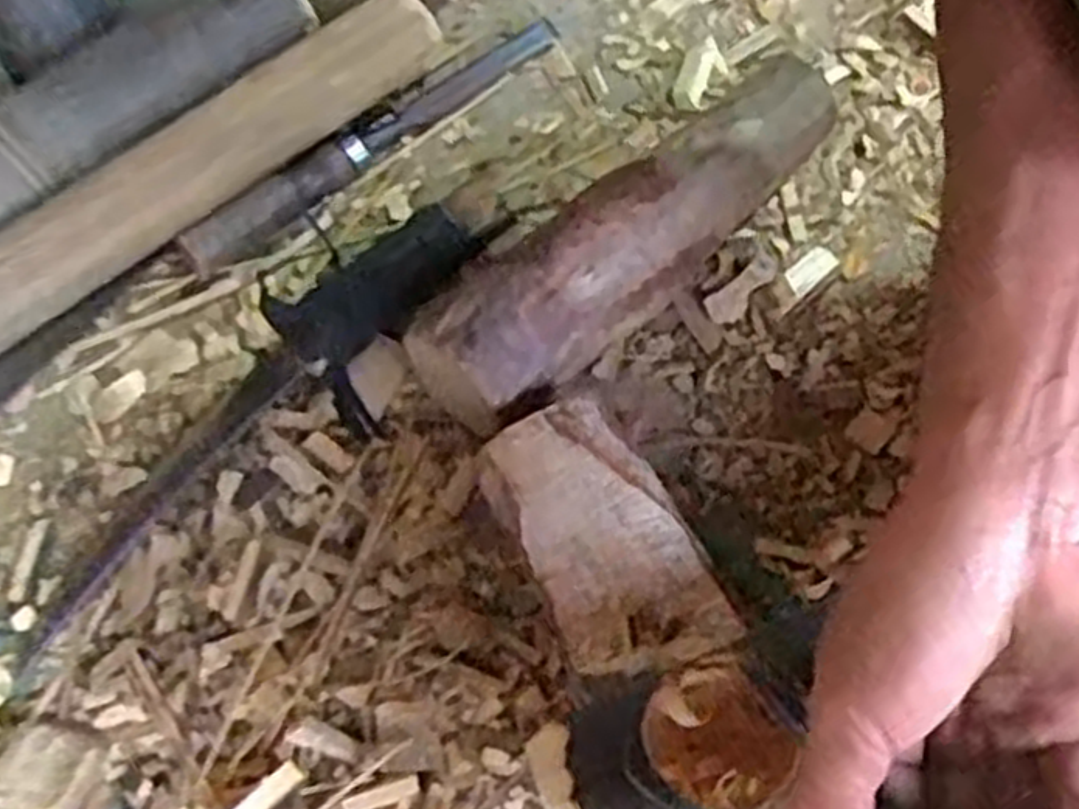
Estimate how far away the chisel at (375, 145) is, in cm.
62.1
